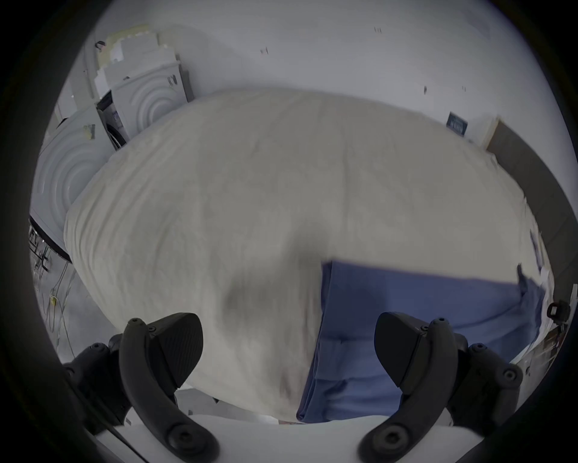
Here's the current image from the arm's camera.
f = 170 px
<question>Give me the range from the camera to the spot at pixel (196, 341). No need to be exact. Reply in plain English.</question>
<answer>The spot at pixel (196, 341) sits 74 mm from the camera.</answer>
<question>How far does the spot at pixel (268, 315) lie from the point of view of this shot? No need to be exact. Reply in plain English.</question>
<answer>The z-distance from the camera to the spot at pixel (268, 315) is 158 mm.</answer>
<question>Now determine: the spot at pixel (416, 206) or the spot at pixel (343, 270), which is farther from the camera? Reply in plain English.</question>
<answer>Between the spot at pixel (416, 206) and the spot at pixel (343, 270), the object deeper in the scene is the spot at pixel (416, 206).</answer>
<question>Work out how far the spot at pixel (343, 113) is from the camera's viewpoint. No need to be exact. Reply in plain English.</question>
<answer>From the viewpoint of this photo, the spot at pixel (343, 113) is 453 mm away.</answer>
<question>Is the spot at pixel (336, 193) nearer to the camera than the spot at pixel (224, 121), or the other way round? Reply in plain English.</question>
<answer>In the comparison between the spot at pixel (224, 121) and the spot at pixel (336, 193), the closer to the camera is the spot at pixel (336, 193).</answer>
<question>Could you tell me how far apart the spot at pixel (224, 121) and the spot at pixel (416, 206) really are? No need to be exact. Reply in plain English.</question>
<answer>The direct distance between the spot at pixel (224, 121) and the spot at pixel (416, 206) works out to 535 mm.</answer>
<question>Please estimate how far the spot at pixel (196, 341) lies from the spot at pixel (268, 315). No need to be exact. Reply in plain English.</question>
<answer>The 3D distance between the spot at pixel (196, 341) and the spot at pixel (268, 315) comes to 93 mm.</answer>
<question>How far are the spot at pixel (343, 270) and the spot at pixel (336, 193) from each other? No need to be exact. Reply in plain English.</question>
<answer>Between the spot at pixel (343, 270) and the spot at pixel (336, 193), the distance is 118 mm.</answer>
